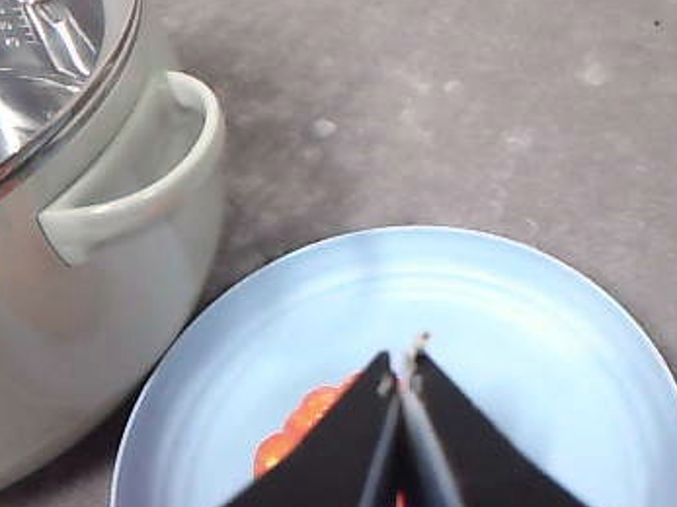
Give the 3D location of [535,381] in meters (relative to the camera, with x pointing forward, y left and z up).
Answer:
(0.341, -0.077, -0.050)

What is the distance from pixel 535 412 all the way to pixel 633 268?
8.3 centimetres

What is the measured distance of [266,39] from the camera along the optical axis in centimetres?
51.1

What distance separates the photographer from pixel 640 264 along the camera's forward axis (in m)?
0.371

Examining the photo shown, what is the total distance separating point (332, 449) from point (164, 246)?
0.228 m

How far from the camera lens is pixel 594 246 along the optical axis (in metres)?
0.381

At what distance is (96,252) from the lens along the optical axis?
28.7 centimetres

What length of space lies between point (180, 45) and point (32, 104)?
12.0 cm

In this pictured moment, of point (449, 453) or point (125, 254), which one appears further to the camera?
point (125, 254)

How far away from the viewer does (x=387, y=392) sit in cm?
11.2

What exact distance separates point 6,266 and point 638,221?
0.260 meters

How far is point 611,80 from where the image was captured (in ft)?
1.465

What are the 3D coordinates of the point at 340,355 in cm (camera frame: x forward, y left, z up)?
(36.3, -0.1, -4.2)

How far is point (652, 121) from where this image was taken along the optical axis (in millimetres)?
423

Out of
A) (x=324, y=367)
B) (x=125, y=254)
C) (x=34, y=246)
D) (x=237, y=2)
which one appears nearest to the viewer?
(x=34, y=246)

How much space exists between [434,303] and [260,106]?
0.167m

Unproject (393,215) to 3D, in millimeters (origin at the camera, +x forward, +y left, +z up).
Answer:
(410, -26, 18)

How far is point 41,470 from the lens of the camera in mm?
355

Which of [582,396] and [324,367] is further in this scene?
[324,367]

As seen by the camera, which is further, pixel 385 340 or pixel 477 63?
pixel 477 63

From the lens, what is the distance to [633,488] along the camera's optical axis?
12.09 inches

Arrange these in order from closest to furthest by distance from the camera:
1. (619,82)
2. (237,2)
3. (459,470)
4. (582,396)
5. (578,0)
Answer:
(459,470) → (582,396) → (619,82) → (578,0) → (237,2)

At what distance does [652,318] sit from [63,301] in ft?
0.738
